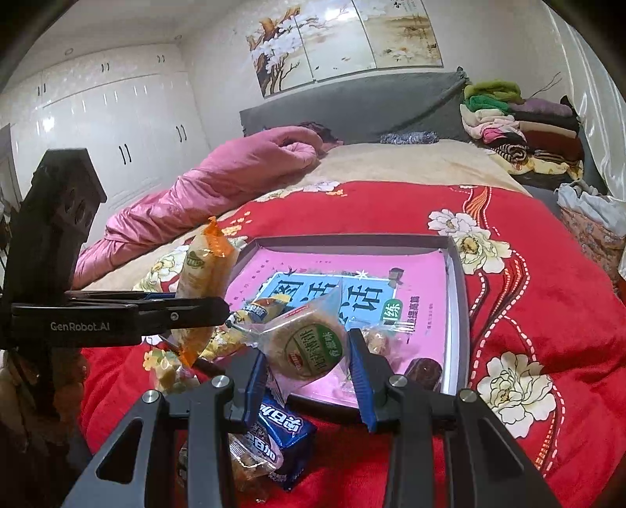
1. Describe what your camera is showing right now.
A gripper holds a round item in clear wrapping above a bed with a red floral cover, with a tray and other snacks nearby and a white wardrobe behind.
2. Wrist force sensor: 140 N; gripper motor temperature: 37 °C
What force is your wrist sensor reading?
My wrist force sensor reads 140 N.
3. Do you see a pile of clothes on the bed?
Yes, there is a pile of folded clothes at the far right of the bed.
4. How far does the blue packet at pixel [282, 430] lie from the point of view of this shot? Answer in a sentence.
I'd estimate 13.2 cm.
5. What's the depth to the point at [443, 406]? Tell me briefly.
Looks like 6.4 cm.
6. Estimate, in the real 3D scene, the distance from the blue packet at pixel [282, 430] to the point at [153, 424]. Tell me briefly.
About 10.4 cm apart.
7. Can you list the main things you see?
Bed, wrapped snacks, tray, folded clothes, wardrobe, wall art, gripper
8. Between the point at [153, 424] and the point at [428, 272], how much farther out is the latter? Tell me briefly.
Roughly 20.4 cm farther from the camera.
